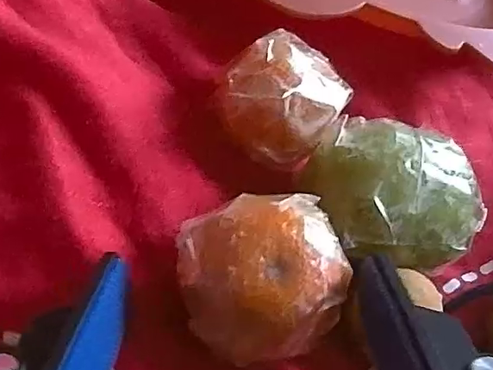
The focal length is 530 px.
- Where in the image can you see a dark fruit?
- I can't answer that: there isn't a dark fruit in the photo.
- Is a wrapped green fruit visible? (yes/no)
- Yes
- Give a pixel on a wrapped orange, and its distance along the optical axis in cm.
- (264, 286), 10.9 centimeters
